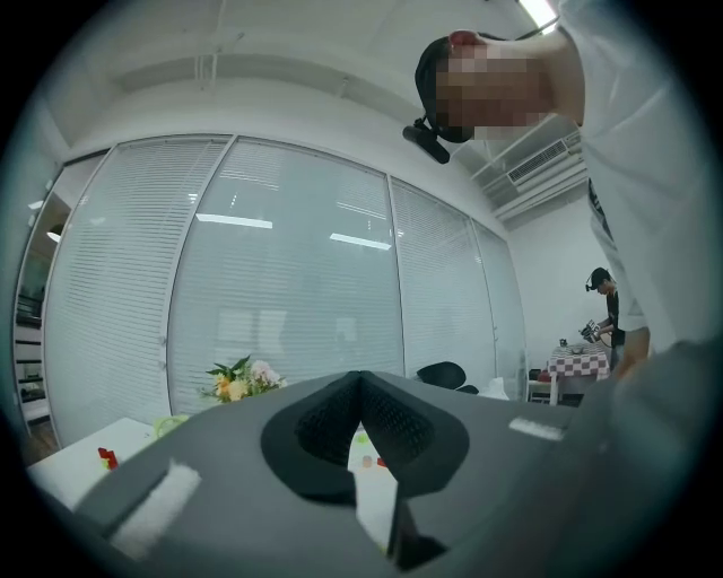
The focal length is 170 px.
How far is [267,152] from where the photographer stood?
789 millimetres

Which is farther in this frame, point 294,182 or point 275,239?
point 294,182

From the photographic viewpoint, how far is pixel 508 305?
61.31 inches

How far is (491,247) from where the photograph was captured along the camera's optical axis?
1.674 metres

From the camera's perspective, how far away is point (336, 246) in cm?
84.1

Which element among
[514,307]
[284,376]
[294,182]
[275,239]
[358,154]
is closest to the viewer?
[284,376]

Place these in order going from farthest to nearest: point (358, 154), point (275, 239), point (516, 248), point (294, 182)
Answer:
point (516, 248) → point (358, 154) → point (294, 182) → point (275, 239)

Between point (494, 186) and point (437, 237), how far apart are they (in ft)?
6.735

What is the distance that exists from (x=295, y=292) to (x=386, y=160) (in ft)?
4.258

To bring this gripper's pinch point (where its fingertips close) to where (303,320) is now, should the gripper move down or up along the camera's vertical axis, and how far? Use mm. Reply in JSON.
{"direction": "down", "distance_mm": 84}

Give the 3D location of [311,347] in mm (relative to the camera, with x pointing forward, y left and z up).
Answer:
(685, 216, -252)

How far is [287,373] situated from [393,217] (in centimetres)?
105.3

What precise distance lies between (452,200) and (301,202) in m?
1.489

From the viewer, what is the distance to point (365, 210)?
0.979m

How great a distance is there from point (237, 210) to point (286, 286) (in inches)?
17.67

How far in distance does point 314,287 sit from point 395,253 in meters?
0.524

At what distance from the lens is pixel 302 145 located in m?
0.883

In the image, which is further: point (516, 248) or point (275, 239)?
point (516, 248)

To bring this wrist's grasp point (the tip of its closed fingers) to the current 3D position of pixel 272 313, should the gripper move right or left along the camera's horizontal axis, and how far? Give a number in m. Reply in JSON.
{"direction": "left", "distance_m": 0.375}

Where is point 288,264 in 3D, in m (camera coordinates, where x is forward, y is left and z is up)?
(0.721, 0.327, 0.103)

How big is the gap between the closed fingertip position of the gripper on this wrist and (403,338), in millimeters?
825

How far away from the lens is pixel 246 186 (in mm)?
704

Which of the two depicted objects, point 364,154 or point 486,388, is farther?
point 364,154

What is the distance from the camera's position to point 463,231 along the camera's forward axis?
143.7cm

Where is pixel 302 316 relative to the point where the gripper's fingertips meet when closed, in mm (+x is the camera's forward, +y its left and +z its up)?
(589, 263, -70)

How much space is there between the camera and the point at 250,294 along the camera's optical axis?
62.7 cm

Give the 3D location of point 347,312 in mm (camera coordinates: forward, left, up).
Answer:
(787, 69, -114)
